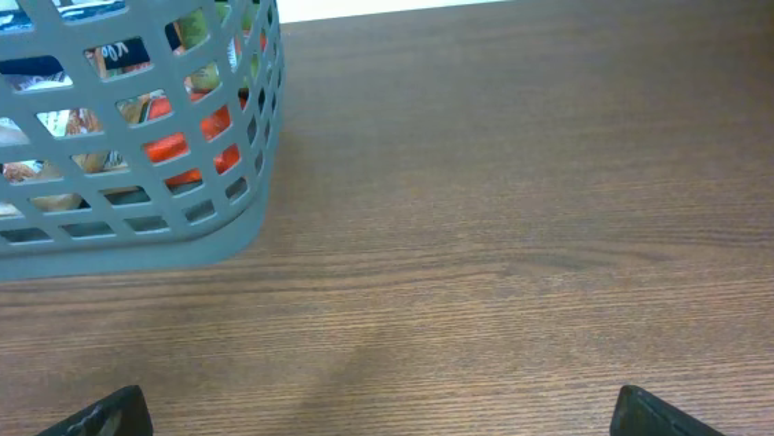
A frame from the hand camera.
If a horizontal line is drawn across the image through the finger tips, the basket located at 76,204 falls above it.
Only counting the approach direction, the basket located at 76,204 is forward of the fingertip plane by 16 cm.
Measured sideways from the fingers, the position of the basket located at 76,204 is 17 cm left.
